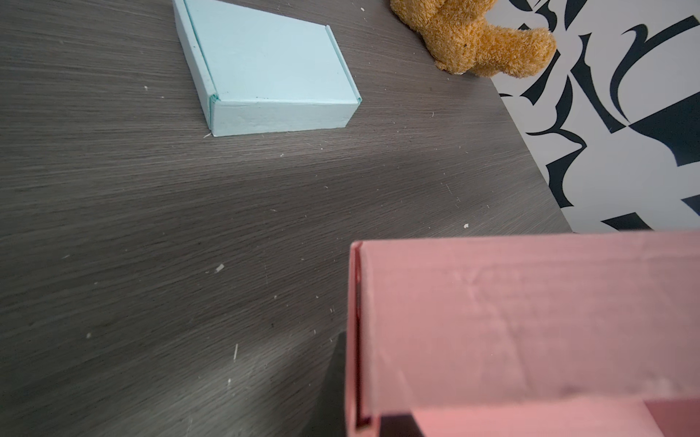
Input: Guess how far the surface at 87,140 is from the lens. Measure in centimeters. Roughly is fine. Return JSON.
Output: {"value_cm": 17}
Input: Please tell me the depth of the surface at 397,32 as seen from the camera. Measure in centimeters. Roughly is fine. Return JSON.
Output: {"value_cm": 46}
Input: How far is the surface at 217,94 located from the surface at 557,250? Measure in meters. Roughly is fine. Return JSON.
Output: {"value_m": 0.22}
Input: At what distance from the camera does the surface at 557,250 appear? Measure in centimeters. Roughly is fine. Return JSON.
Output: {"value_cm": 6}
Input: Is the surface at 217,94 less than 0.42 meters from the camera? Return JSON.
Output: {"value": true}
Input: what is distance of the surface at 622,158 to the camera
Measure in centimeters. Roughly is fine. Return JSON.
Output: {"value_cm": 53}
